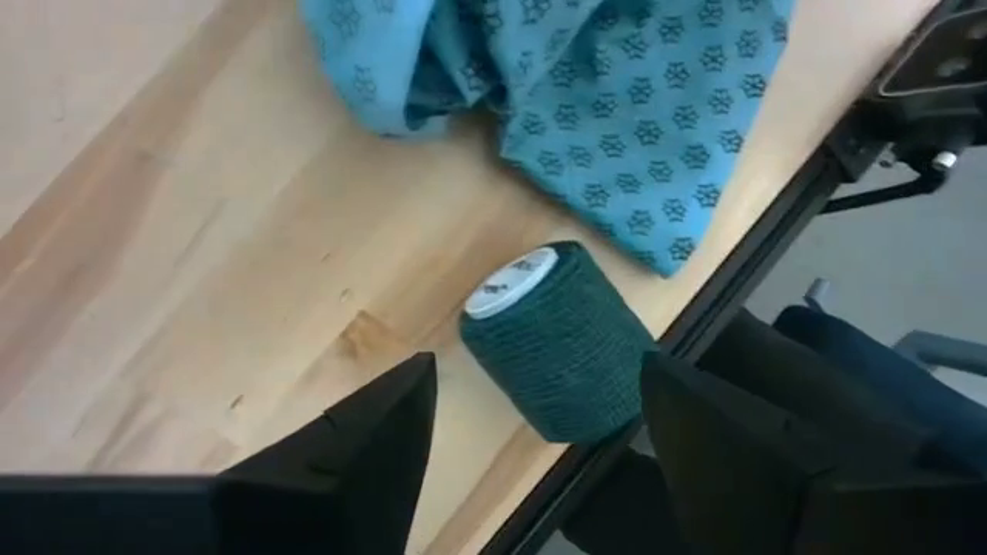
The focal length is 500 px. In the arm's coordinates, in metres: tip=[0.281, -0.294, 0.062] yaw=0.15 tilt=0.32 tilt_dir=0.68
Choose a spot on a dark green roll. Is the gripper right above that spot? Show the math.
Dark green roll: at (559, 339)
Where the gripper would land: (500, 326)
Offset right in the image ≈ 0.016 m
Offset up in the image ≈ -0.004 m
Image right, in the arm's axes = (cos(yaw), sin(yaw)) = (cos(0.15), sin(0.15)) = (0.989, 0.149)
Image up, in the arm's axes = (-sin(yaw), cos(yaw)) = (-0.149, 0.989)
Move = offset right × image right + offset up × image up = 0.016 × (0.989, 0.149) + (-0.004) × (-0.149, 0.989) = (0.016, -0.002) m
Goal = tip + move = (0.281, -0.294) + (0.016, -0.002) = (0.297, -0.296) m
Distance to move = √(0.016² + (-0.002)²) = 0.016 m
Lined up (within 0.02 m)? 0.016 < 0.02, so yes
